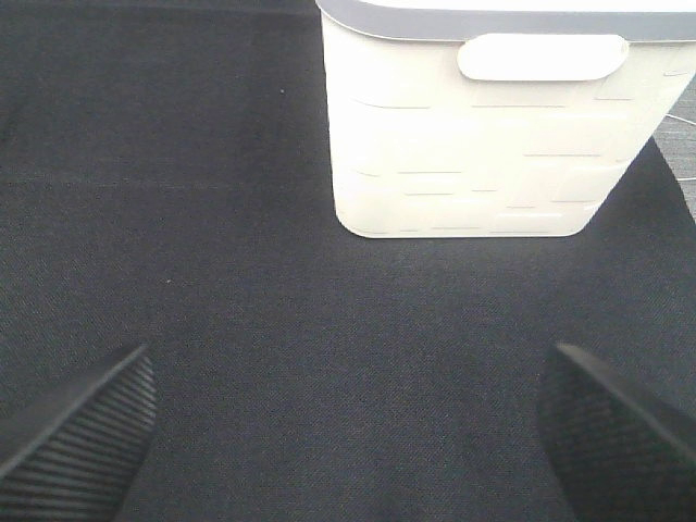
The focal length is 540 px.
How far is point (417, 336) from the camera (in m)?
0.399
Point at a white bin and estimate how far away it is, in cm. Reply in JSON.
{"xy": [469, 140], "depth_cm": 36.1}
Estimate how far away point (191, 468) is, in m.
0.336
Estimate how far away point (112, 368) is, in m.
0.098
